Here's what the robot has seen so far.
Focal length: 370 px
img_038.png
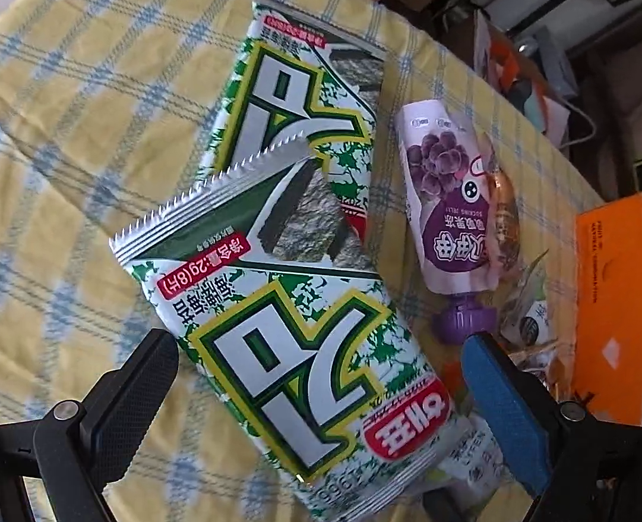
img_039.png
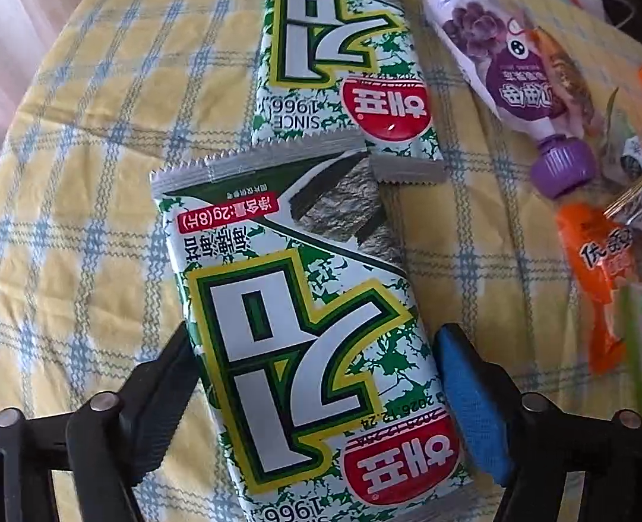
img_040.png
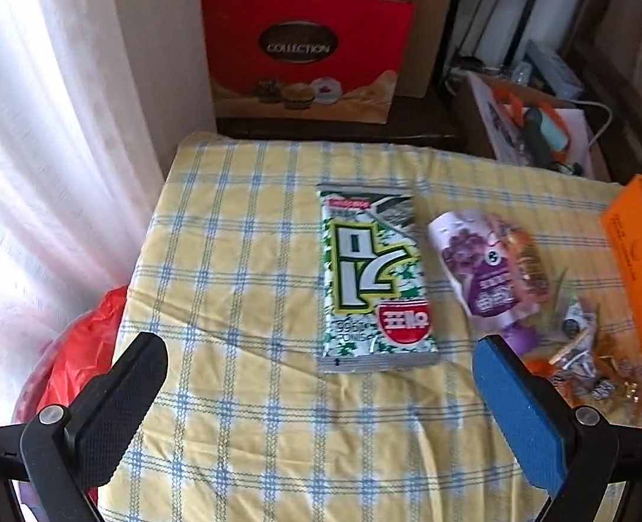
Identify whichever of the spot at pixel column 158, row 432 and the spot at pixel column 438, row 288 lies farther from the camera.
the spot at pixel column 438, row 288

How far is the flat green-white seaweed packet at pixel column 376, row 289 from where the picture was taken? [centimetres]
24.6cm

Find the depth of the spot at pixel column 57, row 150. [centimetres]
22.0cm

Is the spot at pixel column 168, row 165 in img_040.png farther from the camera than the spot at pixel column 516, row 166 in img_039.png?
yes

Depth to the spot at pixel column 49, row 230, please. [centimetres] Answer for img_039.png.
12.2cm

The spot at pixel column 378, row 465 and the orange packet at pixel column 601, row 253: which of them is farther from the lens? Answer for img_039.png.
the orange packet at pixel column 601, row 253

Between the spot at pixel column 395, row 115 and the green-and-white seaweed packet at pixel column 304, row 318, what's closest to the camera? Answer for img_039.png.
the green-and-white seaweed packet at pixel column 304, row 318

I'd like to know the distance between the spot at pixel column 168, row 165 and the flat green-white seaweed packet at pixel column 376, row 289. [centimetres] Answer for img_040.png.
23.1cm

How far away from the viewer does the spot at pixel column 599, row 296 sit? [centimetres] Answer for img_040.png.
26.7cm

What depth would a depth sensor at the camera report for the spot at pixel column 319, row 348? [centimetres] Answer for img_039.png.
10.7cm

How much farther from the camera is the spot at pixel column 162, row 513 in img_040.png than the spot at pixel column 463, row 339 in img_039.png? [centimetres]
6.9cm

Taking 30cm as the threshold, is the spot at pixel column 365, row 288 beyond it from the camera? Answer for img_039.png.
no

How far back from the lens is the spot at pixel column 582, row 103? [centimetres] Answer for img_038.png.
65.7cm

